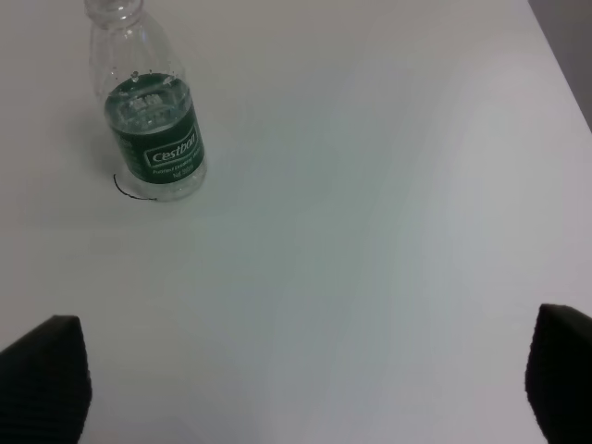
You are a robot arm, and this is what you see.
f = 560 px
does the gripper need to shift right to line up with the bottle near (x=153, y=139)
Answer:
No.
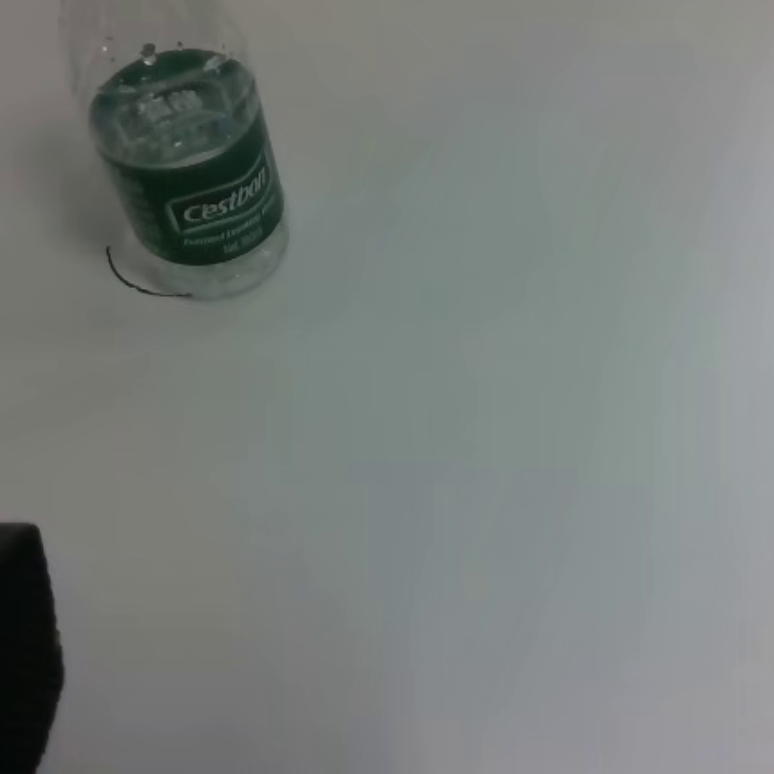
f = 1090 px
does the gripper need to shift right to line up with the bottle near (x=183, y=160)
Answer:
No.
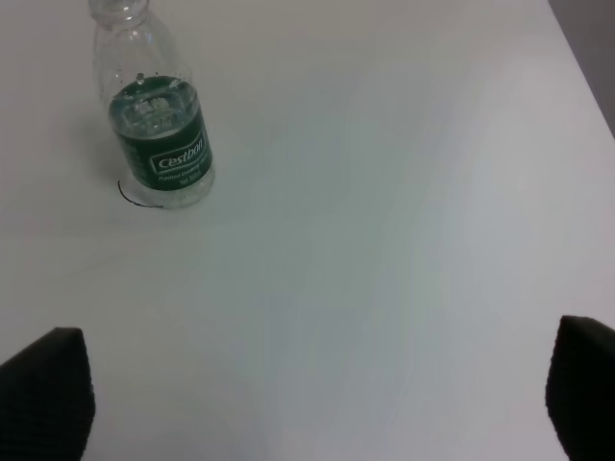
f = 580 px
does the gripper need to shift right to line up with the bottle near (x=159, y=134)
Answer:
No.
